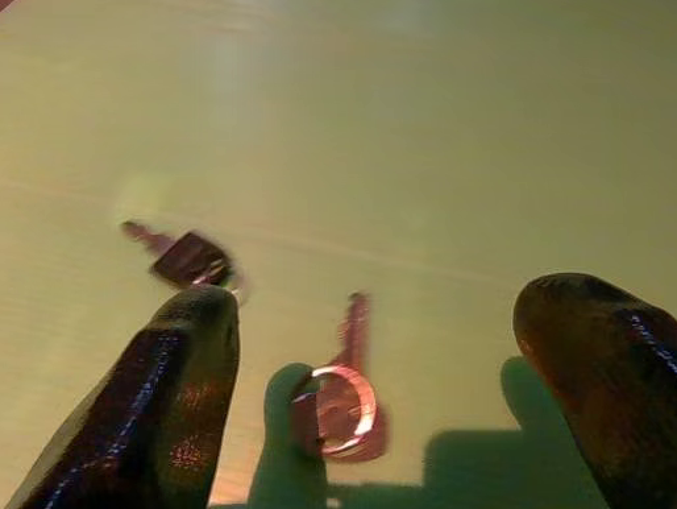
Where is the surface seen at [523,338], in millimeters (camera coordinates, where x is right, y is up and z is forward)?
(36, -16, 103)

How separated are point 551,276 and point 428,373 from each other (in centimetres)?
6.1

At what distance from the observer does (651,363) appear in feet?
0.22

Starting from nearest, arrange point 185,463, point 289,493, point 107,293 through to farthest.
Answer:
point 185,463, point 289,493, point 107,293

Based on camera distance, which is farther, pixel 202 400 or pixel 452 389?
pixel 452 389

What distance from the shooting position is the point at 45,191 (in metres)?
0.19

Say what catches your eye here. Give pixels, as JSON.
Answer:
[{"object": "ring", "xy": [344, 404]}]

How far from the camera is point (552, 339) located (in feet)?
0.30

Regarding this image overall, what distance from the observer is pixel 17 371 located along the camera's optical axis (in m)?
0.15

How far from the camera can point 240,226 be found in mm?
182

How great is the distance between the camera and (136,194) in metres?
0.19

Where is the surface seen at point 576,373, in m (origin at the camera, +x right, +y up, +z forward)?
(0.038, -0.019, 0.085)

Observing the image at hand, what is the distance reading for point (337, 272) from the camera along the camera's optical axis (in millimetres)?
171

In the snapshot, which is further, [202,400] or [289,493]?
[289,493]

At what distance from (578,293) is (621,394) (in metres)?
0.02

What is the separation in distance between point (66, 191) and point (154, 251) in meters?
0.04

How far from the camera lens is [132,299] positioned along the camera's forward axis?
0.543 feet
